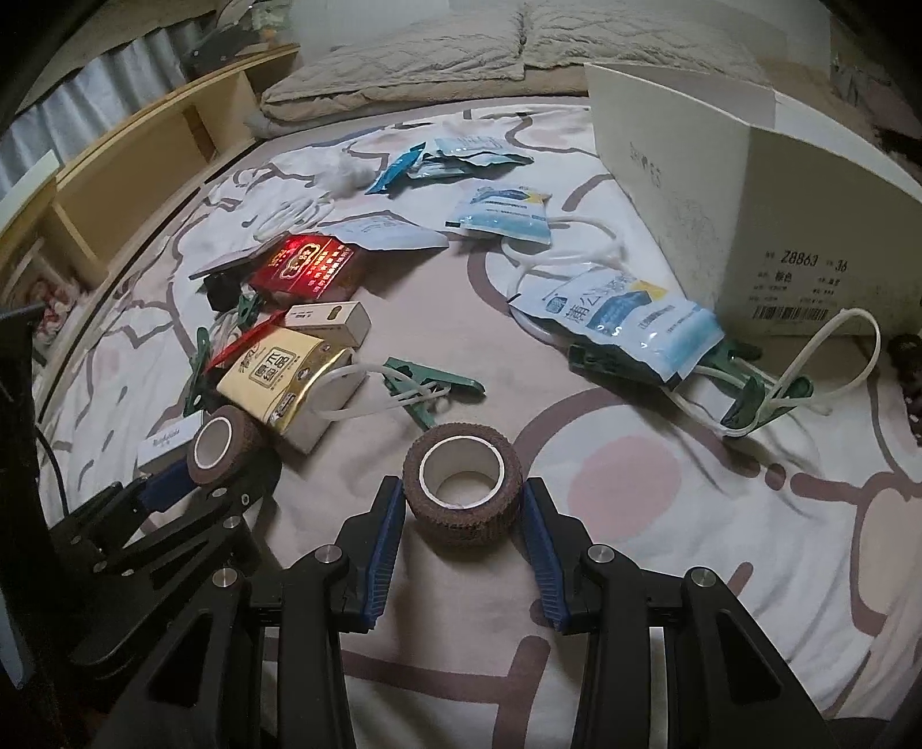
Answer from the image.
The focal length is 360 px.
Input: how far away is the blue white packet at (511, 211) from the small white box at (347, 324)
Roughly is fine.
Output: 132 mm.
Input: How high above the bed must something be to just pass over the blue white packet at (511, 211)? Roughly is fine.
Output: 22 mm.
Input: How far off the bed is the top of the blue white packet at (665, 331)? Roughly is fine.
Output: 25 mm.
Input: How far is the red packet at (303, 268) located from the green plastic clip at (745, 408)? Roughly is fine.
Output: 260 mm.
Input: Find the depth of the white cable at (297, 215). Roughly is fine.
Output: 341 mm.
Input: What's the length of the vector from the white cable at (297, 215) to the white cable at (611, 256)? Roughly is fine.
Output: 342 mm.
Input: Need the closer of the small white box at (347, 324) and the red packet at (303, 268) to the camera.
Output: The small white box.
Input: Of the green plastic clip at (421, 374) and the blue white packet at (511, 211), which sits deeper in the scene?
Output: The blue white packet.
